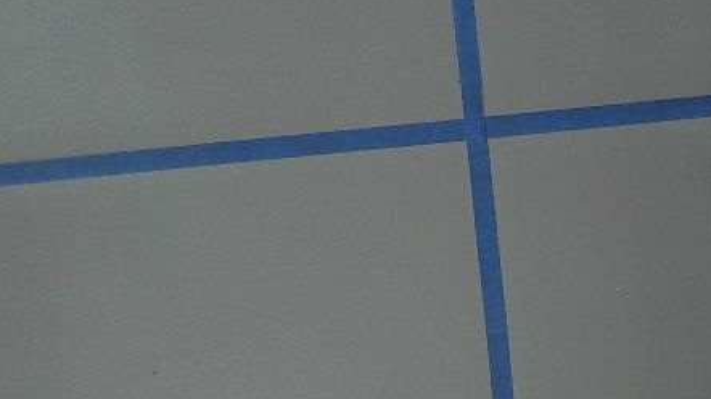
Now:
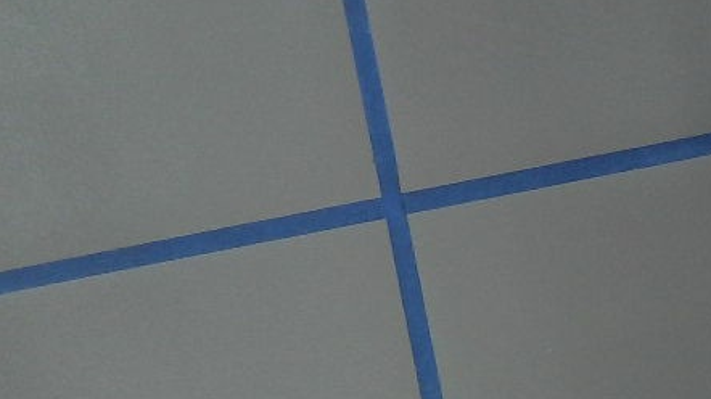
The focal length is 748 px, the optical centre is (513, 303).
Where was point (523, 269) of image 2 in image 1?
[598, 205]
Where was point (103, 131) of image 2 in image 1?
[190, 25]
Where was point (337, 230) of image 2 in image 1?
[416, 149]
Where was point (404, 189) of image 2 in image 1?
[487, 112]
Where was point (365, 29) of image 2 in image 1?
out of view
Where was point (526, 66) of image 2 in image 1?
[622, 0]
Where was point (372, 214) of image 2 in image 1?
[453, 135]
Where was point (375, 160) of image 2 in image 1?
[461, 80]
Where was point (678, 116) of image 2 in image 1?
out of view
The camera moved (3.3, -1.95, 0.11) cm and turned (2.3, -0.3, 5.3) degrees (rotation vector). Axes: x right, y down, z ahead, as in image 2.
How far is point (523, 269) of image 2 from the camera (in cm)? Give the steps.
Same point in image 1: (598, 205)
Lens distortion: small
Without the rotation = (598, 205) rotated by (-2.3, 0.3, -5.3) degrees = (594, 228)
Parallax in x = 594 - 523 = 71 px
Pixels from centre = 594 - 513 = 81 px
Depth = (focal length * move right - pixels from centre * move ahead) / parallax = (748 * 3.3 - 81 * 0.11) / 71 = (2468.4 - 8.91) / 71 = 2459.49 / 71 = 34.6 cm
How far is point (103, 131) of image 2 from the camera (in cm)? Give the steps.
Same point in image 1: (190, 25)
Lens distortion: small
Without the rotation = (190, 25) rotated by (-2.3, 0.3, -5.3) degrees = (176, 89)
Parallax in x = 176 - 103 = 73 px
Pixels from centre = 176 - 513 = -337 px
Depth = (focal length * move right - pixels from centre * move ahead) / parallax = (748 * 3.3 - (-337) * 0.11) / 73 = (2468.4 - (-37.07)) / 73 = 2505.47 / 73 = 34.3 cm
